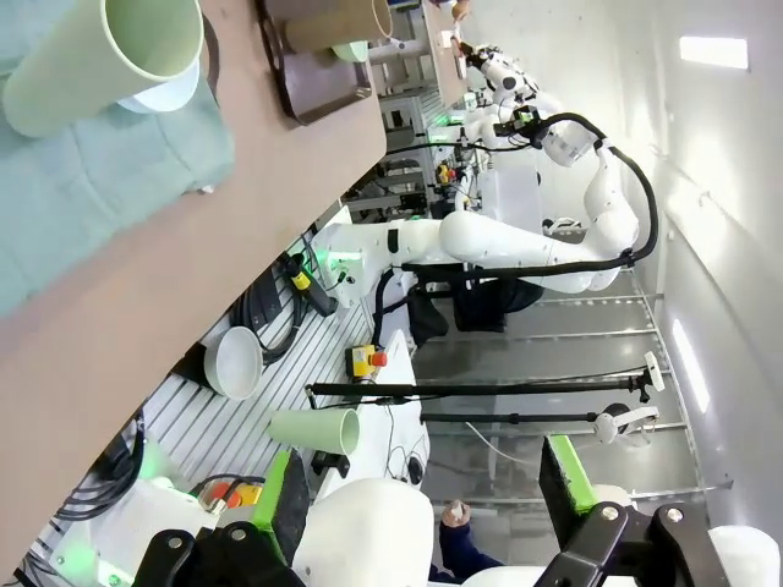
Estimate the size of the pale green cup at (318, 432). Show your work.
Actual size ≈ 17.5 cm
Edge pixels: (269, 432), (359, 432)
Size in the image = 359 - 269 = 90 px
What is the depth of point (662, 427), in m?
3.08
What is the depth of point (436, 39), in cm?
195.7
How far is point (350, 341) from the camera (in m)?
1.21
